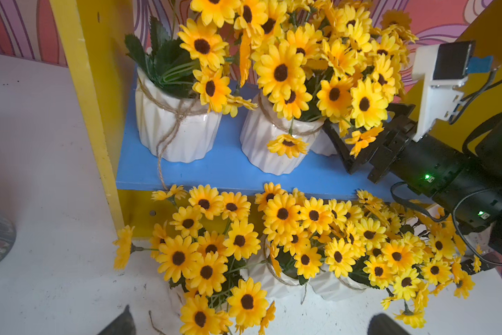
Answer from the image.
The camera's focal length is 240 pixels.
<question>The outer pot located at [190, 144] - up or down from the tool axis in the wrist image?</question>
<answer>Up</answer>
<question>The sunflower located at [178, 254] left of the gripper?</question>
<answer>Yes</answer>
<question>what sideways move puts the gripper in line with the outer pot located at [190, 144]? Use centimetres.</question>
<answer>Left by 6.3 cm</answer>
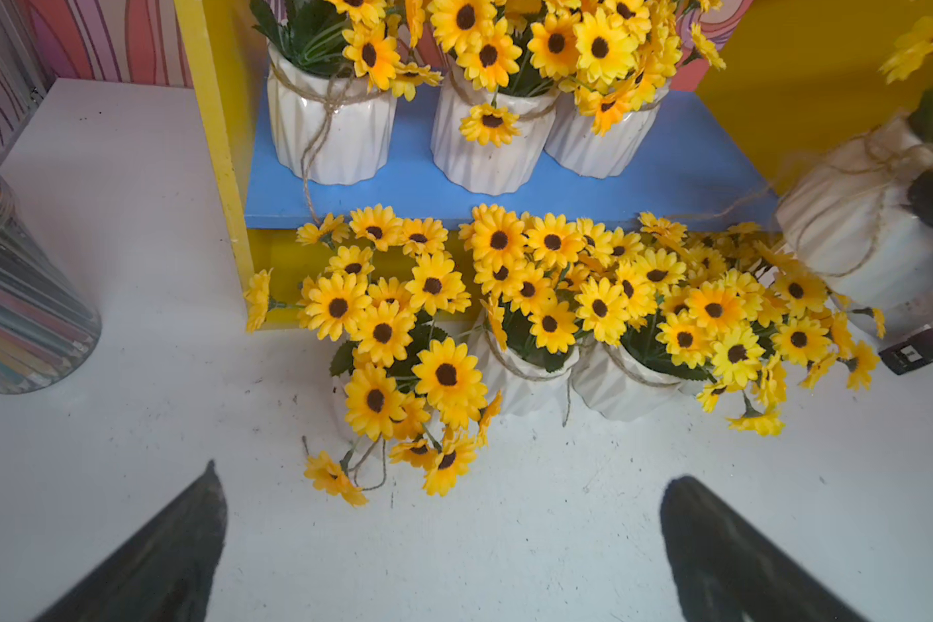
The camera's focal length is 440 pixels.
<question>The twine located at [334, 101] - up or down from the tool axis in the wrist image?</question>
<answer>Up</answer>
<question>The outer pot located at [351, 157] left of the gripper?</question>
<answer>Yes</answer>
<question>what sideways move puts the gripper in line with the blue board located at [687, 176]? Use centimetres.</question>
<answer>Right by 23.5 cm</answer>
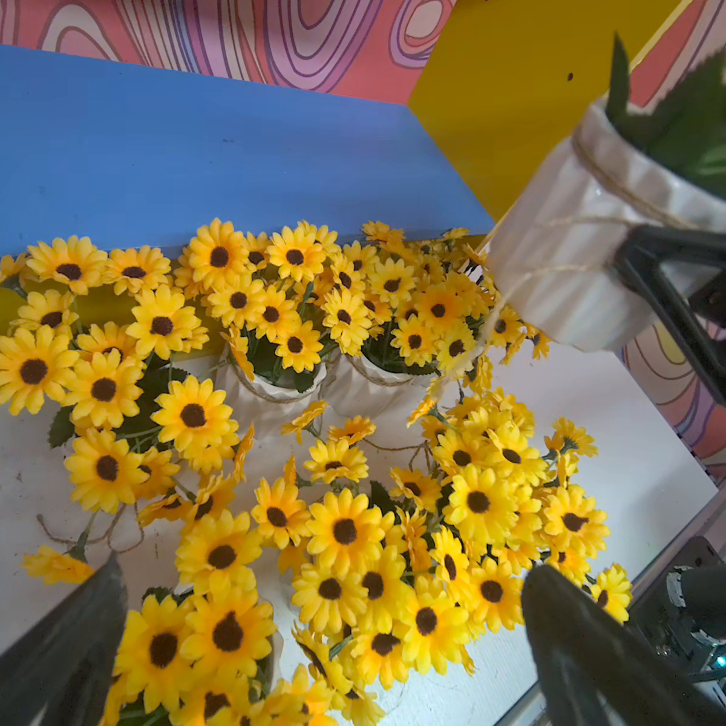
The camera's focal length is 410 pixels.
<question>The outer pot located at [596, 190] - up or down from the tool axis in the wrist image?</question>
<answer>Up</answer>
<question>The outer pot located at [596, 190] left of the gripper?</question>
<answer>No</answer>
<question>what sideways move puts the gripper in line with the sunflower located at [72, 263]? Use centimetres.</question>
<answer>Left by 12.6 cm</answer>
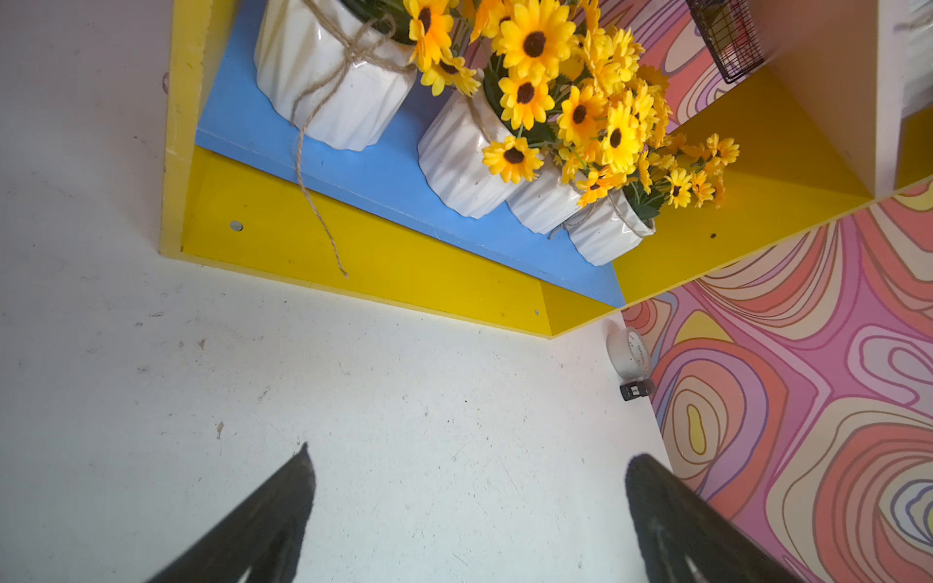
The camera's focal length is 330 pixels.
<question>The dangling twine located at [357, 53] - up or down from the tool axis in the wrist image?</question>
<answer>Up</answer>
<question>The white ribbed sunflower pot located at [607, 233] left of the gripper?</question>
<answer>No</answer>
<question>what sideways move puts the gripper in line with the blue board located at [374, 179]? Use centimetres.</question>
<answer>Left by 7.0 cm</answer>
